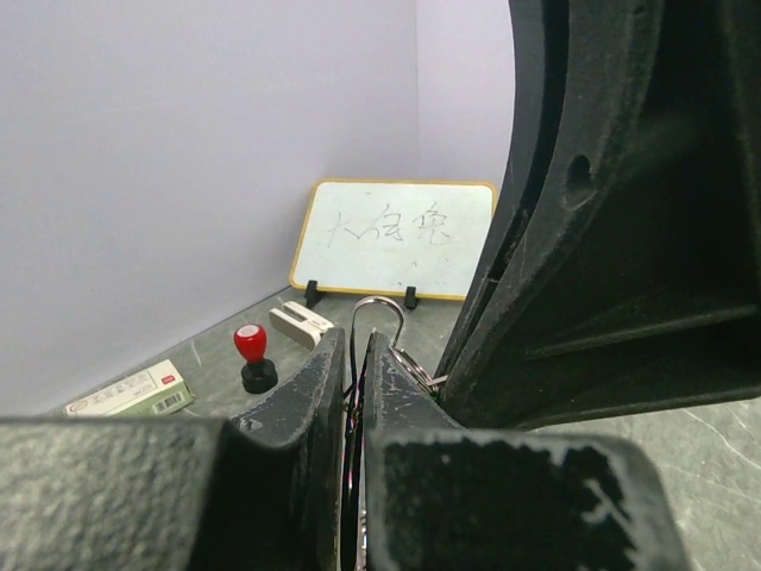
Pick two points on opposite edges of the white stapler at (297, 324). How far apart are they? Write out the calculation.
Real size ≈ 4.3 cm
Edge pixels: (290, 336), (307, 309)
Size in the image = √((307 − 290)² + (336 − 309)²) = 32 px
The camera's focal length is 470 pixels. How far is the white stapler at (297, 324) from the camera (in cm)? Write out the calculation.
Distance from the camera = focal length × real size ÷ size in the image = 470 × 4.3 ÷ 32 = 63.2 cm
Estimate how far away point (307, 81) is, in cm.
69.9
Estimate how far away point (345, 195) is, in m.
0.765
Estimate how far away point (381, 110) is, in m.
0.823
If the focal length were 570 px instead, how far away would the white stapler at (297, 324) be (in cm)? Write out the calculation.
Distance from the camera = focal length × real size ÷ size in the image = 570 × 4.3 ÷ 32 = 76.6 cm
